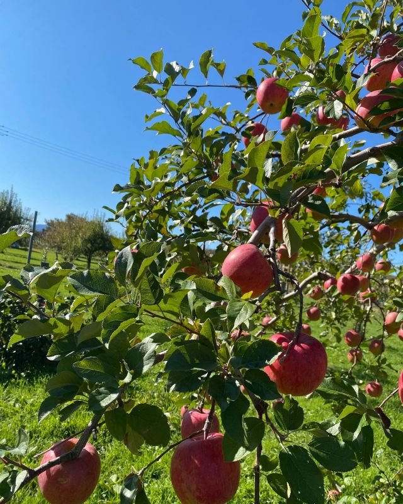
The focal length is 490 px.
From the image, the width of the ripe apple at pixel [298, 365] is estimated at 8.7 cm.
In this image, the depth of the ripe apple at pixel [298, 365] is roughly 66.7 cm.
The z-distance from the camera to the green leaf at pixel [94, 283] is 61.0 cm.
